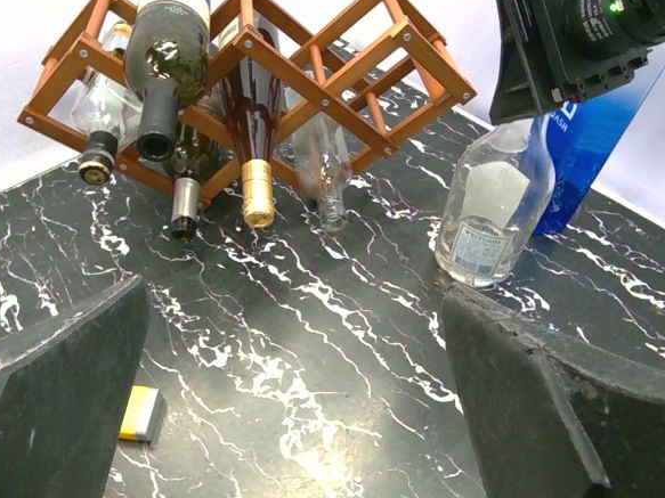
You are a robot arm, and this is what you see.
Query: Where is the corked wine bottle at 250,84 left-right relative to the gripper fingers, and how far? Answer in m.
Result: Left: 0.052 metres
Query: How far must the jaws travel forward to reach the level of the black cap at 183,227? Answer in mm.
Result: 265 millimetres
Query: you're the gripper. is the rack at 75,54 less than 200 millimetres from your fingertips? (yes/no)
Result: No
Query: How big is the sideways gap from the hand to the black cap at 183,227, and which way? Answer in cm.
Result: Left: 12.6 centimetres
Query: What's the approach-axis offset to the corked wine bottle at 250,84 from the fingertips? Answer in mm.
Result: 382 millimetres
